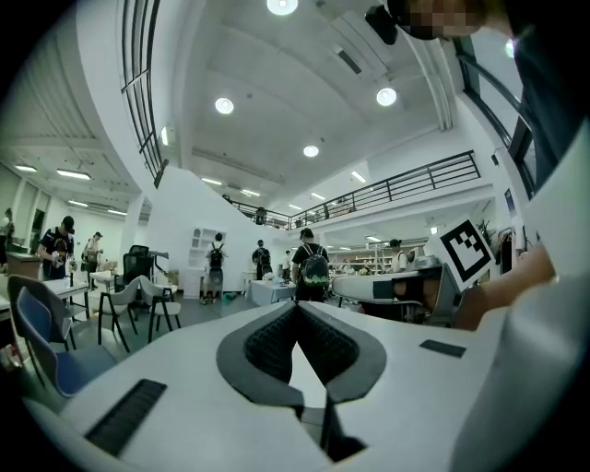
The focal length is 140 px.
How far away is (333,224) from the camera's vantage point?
570.7 cm

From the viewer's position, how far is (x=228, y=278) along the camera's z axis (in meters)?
4.25

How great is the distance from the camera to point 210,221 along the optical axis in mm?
4164

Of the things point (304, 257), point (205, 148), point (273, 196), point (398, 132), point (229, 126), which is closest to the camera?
point (304, 257)

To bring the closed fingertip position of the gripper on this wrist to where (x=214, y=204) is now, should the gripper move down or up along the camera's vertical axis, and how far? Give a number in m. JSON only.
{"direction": "up", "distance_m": 1.026}

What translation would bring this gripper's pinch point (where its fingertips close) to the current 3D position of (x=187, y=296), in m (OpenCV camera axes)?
(-2.921, 1.677, 2.923)

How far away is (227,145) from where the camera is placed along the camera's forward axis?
5717 mm

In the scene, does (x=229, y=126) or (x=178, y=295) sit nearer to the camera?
(x=178, y=295)

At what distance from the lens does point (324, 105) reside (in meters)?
3.92

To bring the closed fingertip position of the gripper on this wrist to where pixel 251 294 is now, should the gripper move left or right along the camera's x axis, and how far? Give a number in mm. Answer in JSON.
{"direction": "left", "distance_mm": 808}

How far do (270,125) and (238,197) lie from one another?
631.9 cm

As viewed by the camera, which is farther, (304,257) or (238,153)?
(238,153)

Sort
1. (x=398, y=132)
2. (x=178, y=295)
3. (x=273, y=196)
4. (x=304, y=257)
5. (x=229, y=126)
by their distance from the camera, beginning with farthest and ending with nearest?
(x=273, y=196), (x=229, y=126), (x=398, y=132), (x=178, y=295), (x=304, y=257)

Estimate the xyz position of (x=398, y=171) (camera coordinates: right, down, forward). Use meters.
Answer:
(3.606, -2.155, 3.997)

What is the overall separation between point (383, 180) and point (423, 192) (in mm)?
1485

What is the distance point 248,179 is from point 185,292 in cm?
757.4

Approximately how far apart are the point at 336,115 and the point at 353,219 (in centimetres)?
405.9

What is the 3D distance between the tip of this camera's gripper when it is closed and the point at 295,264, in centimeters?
203.9

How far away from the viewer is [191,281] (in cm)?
317.8

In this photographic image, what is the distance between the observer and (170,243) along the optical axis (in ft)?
10.73

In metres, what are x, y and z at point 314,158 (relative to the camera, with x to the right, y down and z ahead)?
(0.983, -3.783, 6.560)

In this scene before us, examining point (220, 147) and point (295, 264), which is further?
point (220, 147)

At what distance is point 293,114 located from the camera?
4378 millimetres

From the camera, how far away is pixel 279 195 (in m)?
10.16

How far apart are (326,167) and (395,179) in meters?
3.58

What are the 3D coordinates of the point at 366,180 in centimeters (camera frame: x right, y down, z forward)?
(414.5, -306.3, 737.3)

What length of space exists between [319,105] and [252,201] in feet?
27.01
